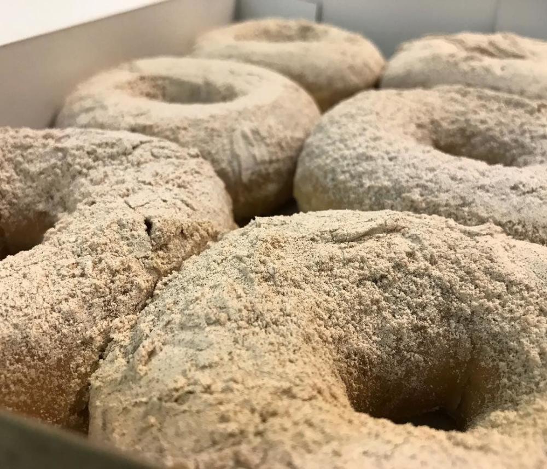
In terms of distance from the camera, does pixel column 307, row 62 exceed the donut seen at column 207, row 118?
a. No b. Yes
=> b
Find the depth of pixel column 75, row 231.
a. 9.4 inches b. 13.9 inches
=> a
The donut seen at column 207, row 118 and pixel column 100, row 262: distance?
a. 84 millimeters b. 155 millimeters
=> a
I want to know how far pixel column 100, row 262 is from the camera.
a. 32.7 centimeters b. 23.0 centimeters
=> b
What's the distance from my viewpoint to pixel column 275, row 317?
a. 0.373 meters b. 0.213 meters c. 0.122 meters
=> b
